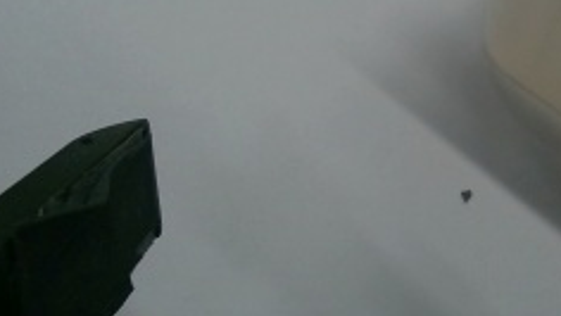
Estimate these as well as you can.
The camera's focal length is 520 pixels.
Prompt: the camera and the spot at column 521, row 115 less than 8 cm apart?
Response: no

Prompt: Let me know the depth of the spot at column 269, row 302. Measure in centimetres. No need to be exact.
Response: about 17 cm

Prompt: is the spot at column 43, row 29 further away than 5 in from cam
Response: yes

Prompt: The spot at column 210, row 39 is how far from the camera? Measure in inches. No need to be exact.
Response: about 9 in

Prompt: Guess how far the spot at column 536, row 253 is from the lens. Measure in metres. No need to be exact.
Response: about 0.17 m

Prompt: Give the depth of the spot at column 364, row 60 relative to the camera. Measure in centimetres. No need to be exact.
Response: about 21 cm

